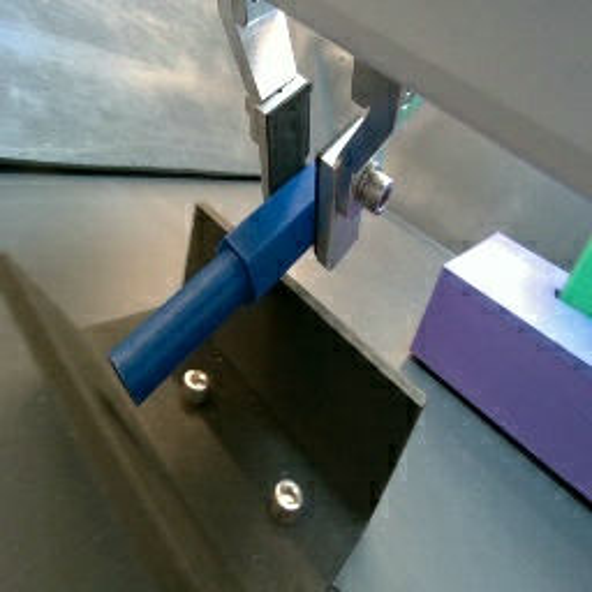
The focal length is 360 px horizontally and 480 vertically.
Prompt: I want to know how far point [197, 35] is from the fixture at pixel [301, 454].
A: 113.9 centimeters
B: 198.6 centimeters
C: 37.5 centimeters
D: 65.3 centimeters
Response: C

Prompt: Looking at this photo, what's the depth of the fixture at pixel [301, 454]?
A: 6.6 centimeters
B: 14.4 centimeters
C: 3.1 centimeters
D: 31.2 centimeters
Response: B

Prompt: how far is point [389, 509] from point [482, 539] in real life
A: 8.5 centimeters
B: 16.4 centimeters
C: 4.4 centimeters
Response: C

